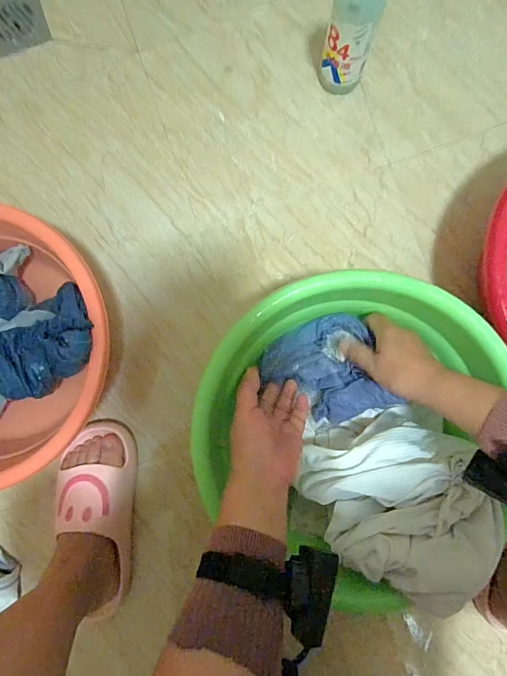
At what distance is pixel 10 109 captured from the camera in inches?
22.63

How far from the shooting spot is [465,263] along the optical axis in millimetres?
545

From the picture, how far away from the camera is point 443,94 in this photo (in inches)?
21.78

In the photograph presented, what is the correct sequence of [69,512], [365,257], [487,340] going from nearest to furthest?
[487,340], [69,512], [365,257]

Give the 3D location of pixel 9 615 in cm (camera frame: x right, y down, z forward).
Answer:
(-24.1, 27.3, 36.6)

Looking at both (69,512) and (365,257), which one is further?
(365,257)

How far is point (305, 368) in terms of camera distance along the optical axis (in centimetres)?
48.7

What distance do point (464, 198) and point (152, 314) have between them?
48.6 centimetres

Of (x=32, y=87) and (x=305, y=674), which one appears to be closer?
(x=305, y=674)

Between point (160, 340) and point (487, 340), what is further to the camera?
point (160, 340)

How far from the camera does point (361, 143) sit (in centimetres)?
55.6

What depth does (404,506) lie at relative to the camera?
1.338 ft

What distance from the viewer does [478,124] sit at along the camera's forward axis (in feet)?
1.802

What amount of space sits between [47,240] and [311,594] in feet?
1.495

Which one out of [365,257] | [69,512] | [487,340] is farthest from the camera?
[365,257]

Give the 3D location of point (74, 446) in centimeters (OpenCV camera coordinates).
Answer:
(-25.2, 15.2, 52.4)

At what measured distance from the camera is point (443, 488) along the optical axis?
409 millimetres

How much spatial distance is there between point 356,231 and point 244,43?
329 mm

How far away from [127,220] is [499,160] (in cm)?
54.8

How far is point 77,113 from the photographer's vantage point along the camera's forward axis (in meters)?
0.569

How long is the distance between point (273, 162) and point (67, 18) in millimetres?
388

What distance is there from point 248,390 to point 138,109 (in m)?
0.464

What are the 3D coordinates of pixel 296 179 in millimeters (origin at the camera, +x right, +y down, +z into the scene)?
(62, -232, 557)
